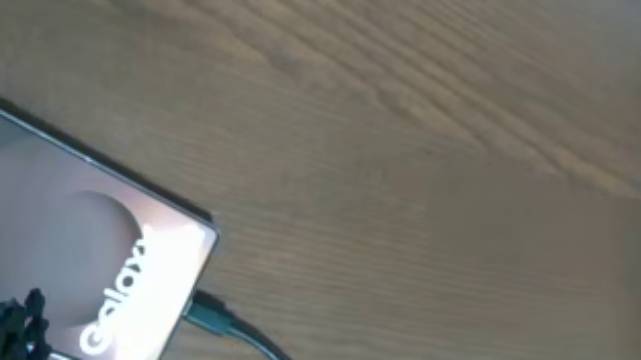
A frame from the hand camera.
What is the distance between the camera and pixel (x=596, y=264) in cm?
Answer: 55.6 cm
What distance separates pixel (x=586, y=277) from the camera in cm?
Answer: 54.7 cm
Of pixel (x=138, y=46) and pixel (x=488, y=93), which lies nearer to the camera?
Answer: Pixel (x=138, y=46)
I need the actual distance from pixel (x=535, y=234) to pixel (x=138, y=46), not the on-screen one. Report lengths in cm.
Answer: 33.0 cm
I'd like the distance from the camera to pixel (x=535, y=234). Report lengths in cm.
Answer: 50.5 cm
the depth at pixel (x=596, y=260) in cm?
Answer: 55.6 cm
